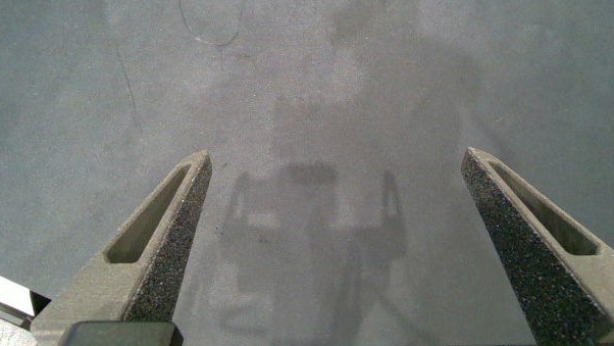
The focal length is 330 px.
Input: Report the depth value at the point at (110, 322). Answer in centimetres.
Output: The point at (110, 322) sits about 6.3 centimetres away.
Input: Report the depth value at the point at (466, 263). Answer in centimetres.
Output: The point at (466, 263) sits about 23.7 centimetres away.
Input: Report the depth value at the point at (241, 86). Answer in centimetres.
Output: The point at (241, 86) sits about 23.2 centimetres away.
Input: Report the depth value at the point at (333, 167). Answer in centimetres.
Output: The point at (333, 167) sits about 23.4 centimetres away.
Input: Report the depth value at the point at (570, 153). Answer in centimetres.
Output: The point at (570, 153) sits about 23.8 centimetres away.
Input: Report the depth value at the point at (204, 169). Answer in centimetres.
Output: The point at (204, 169) sits about 11.5 centimetres away.
